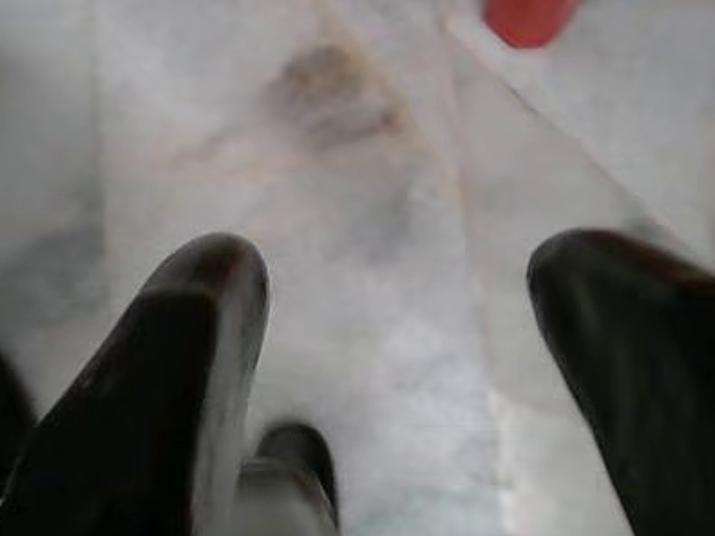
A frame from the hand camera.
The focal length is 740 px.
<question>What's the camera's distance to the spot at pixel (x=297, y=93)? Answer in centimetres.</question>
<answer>around 63.0 centimetres</answer>
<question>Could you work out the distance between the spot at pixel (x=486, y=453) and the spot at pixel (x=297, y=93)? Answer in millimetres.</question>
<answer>around 342 millimetres</answer>
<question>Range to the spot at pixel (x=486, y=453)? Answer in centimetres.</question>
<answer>around 62.7 centimetres</answer>
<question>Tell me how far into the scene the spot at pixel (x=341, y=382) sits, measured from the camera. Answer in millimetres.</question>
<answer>around 620 millimetres</answer>
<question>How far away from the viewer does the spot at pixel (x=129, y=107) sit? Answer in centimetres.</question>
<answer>around 62.6 centimetres</answer>
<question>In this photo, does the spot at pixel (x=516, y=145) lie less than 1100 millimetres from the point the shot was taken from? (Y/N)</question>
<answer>Y</answer>
